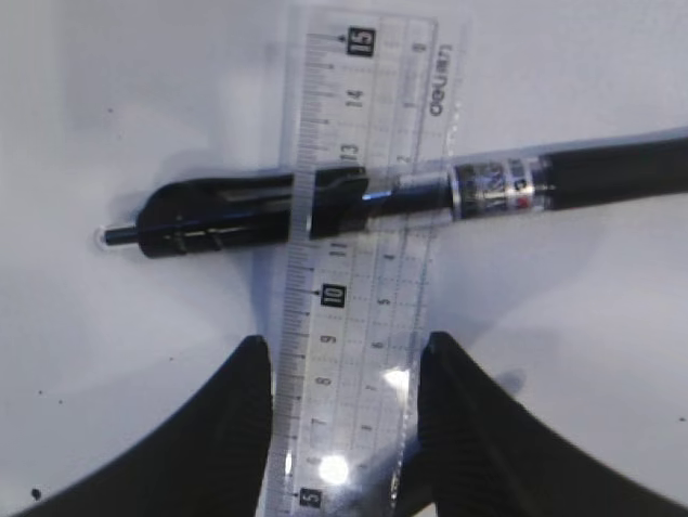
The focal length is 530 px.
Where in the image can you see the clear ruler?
(361, 216)

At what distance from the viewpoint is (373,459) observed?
0.123 m

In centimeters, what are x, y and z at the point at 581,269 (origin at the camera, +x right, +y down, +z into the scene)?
(5.2, 0.2, 11.6)

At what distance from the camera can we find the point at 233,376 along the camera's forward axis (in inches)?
3.77

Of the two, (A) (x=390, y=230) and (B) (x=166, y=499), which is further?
(A) (x=390, y=230)

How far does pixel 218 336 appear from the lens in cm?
12.7

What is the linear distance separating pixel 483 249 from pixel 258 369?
5.4 cm

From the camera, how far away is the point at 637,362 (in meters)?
0.122

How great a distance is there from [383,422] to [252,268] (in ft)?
0.147

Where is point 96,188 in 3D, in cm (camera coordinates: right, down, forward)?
(-5.4, -1.6, 11.8)

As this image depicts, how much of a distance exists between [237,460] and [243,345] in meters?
0.026

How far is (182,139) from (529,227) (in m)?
0.076

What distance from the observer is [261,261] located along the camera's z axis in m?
0.121

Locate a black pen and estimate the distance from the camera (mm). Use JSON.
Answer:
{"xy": [431, 194], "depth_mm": 106}

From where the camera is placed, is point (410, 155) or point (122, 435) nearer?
point (410, 155)

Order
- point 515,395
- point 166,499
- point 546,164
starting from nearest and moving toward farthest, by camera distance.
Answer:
point 166,499, point 546,164, point 515,395

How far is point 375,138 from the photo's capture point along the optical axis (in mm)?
103

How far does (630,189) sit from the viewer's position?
10.3 centimetres

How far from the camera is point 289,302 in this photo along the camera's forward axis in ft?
0.372
